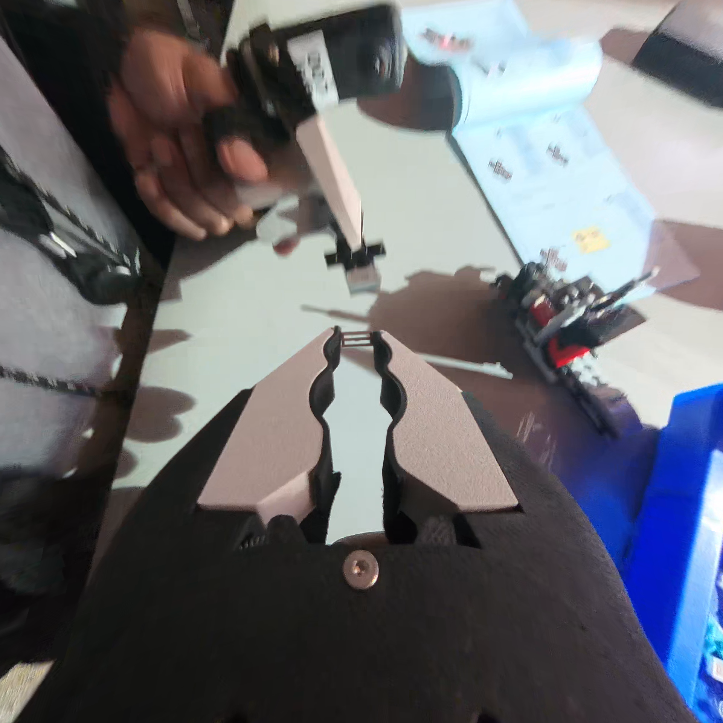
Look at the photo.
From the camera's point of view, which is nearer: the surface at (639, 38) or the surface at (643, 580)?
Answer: surface at (643, 580)
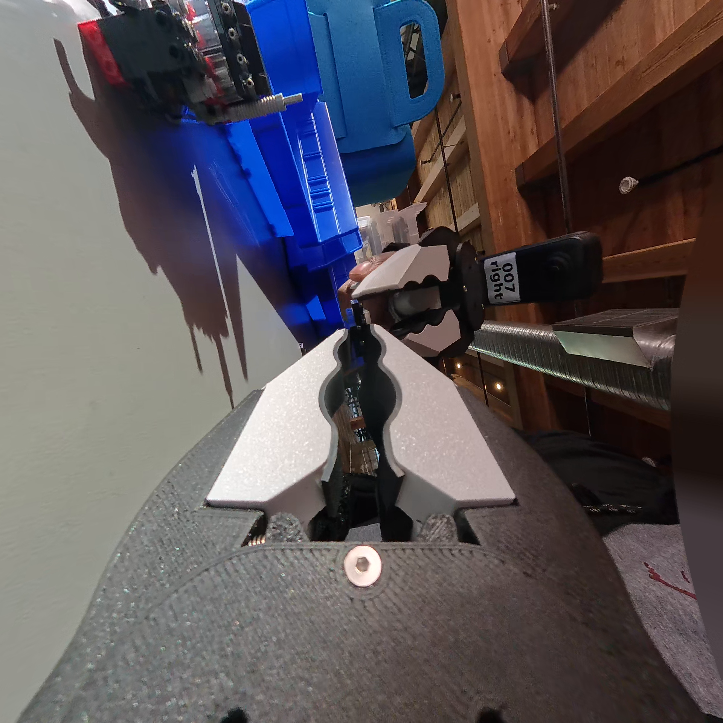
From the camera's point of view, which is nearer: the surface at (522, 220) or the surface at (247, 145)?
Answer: surface at (247, 145)
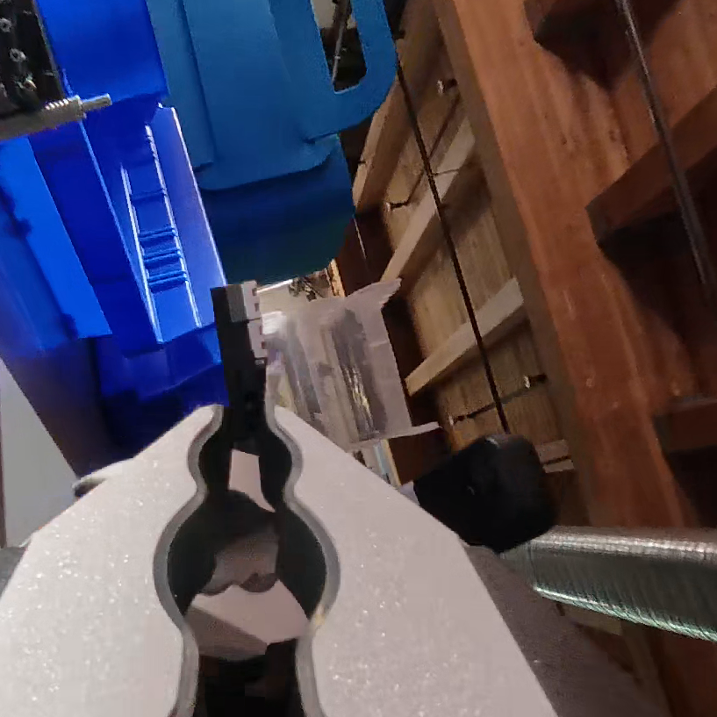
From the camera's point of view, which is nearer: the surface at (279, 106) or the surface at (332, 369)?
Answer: surface at (279, 106)
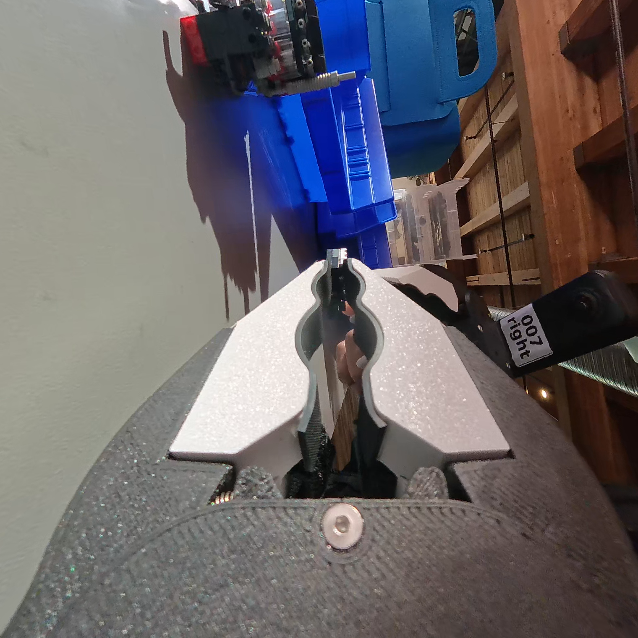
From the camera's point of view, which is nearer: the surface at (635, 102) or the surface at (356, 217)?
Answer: surface at (356, 217)
